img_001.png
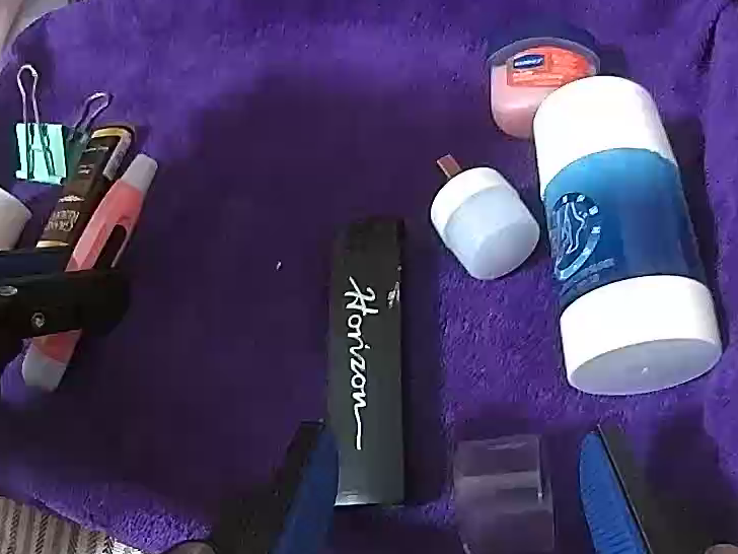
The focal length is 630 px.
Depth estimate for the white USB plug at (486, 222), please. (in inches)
about 6.1in

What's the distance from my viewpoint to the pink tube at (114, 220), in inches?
about 7.4in

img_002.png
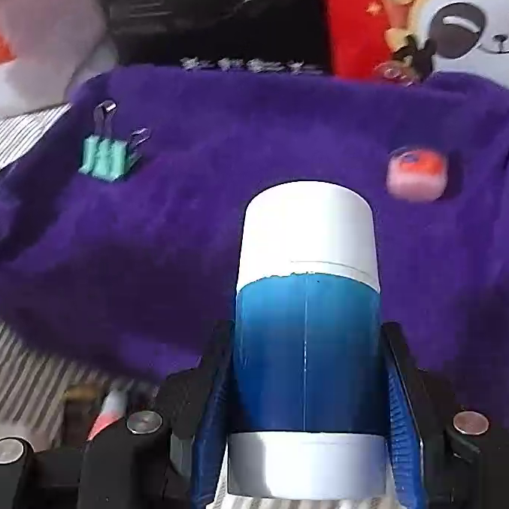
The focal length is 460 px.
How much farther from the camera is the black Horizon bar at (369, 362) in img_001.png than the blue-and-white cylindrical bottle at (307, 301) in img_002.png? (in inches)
2.2in

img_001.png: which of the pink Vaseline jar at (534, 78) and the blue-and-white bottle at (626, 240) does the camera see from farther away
the pink Vaseline jar

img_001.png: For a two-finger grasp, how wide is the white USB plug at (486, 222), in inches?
about 0.9in

